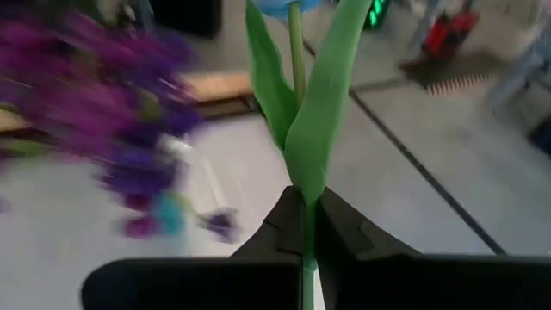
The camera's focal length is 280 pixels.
1. What's the camera's distance to point (34,219)? Give it in cm.
Roughly 45 cm.
2. Which is at a greater distance from the camera, point (420,241) or point (514,66)?
Point (514,66).
3. Point (406,182) from point (516,248), distance? Give it in cm.
Roughly 63 cm.
4. Which has the larger distance to the camera, point (406,182) or point (485,30)?
Point (485,30).
